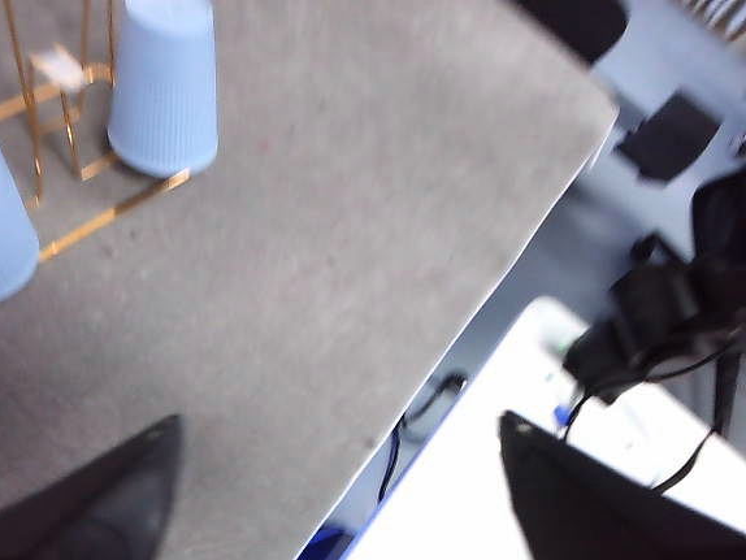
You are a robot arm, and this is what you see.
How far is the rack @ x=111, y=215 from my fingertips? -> ~15.8 in
